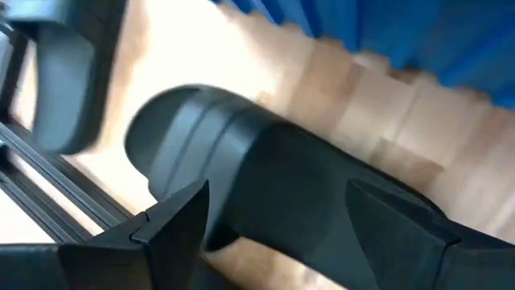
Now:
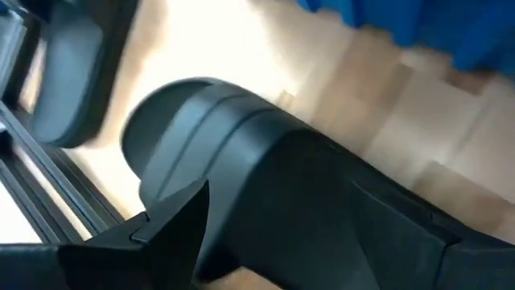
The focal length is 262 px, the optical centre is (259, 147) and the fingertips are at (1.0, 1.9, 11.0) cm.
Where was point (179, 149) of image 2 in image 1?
[181, 147]
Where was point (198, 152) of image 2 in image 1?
[197, 148]
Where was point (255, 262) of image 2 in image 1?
[252, 229]
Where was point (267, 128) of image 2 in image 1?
[252, 124]
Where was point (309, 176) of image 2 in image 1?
[288, 158]
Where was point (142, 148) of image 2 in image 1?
[145, 150]
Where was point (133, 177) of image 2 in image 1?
[140, 176]
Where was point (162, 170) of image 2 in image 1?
[168, 166]
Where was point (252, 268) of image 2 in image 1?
[250, 237]
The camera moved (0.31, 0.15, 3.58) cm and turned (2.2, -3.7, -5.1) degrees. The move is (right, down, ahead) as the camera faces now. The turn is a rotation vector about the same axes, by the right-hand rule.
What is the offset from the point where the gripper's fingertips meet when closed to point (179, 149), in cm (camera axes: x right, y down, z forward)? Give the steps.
Same point in image 1: (181, 147)
Lens distortion: small
Without the rotation = (181, 147) rotated by (-2.2, 3.7, 5.1) degrees = (199, 151)
Disparity in x = 199 − 179 = 20 px
Pixels from centre = 199 − 259 = -60 px
Depth = (focal length × move right − pixels from centre × move ahead) ÷ disparity = (262 × 0.31 − (-60) × 3.58) ÷ 20 = (81.22 − (-214.8)) ÷ 20 = 296.02 ÷ 20 = 14.8 cm
Right of the camera = (x − centre x) × depth ÷ focal length = (179 − 259) × 14.8 ÷ 262 = -4.5 cm
Down from the camera = (y − centre y) × depth ÷ focal length = (149 − 147) × 14.8 ÷ 262 = 0.1 cm
Offset = (right, down, depth) − fingertips = (-4.5, 0.1, 14.8) − (1.0, 1.9, 11.0) = (-5.5, -1.8, 3.8) cm
Between the fingers? no
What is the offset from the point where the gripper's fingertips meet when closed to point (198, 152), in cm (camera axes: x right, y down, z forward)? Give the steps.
Same point in image 1: (197, 148)
Lens distortion: small
Without the rotation = (197, 148) rotated by (-2.2, 3.7, 5.1) degrees = (214, 153)
Disparity in x = 214 − 198 = 16 px
Pixels from centre = 214 − 259 = -45 px
Depth = (focal length × move right − pixels from centre × move ahead) ÷ disparity = (262 × 0.31 − (-45) × 3.58) ÷ 16 = (81.22 − (-161.1)) ÷ 16 = 242.32 ÷ 16 = 15.1 cm
Right of the camera = (x − centre x) × depth ÷ focal length = (198 − 259) × 15.1 ÷ 262 = -3.5 cm
Down from the camera = (y − centre y) × depth ÷ focal length = (152 − 147) × 15.1 ÷ 262 = 0.3 cm
Offset = (right, down, depth) − fingertips = (-3.5, 0.3, 15.1) − (1.0, 1.9, 11.0) = (-4.5, -1.6, 4.1) cm
Between the fingers? no
